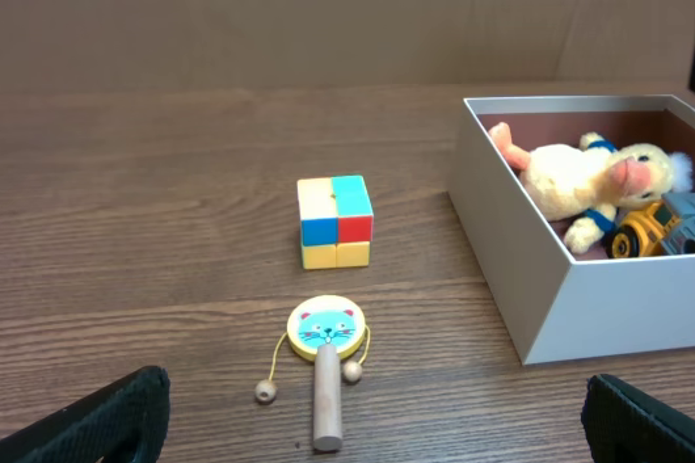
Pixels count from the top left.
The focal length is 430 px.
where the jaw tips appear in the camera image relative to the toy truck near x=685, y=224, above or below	below
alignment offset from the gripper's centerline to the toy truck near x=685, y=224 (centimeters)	right: 20, down: 4
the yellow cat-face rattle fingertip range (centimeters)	18
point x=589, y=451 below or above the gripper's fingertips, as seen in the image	below
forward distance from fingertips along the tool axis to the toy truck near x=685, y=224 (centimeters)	18
